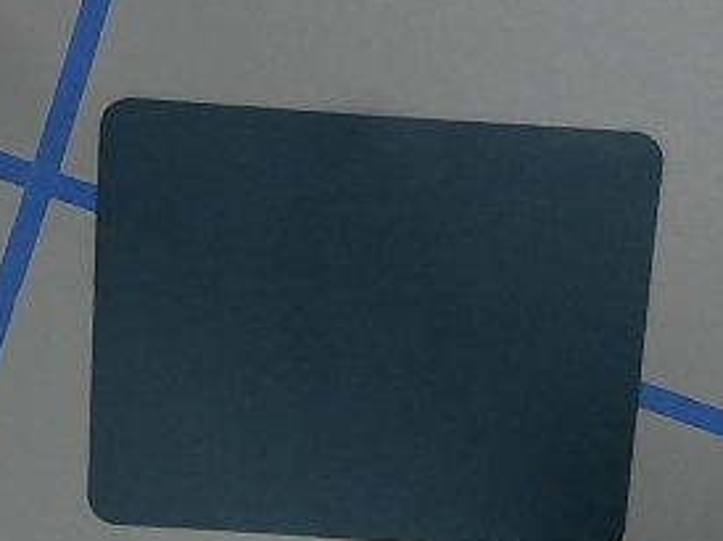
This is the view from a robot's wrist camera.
> What's the z-distance of the surface at (x=236, y=207) from the camera, in inches?
17.9 inches.
> Can you tell how far the surface at (x=146, y=508) is from the camera, in inches?
18.6 inches.
> Work out how far the surface at (x=288, y=447) is from the camera's viewpoint. Answer in inches.
18.5 inches.
> please estimate depth for the surface at (x=418, y=117)
Answer in inches.
17.7 inches.
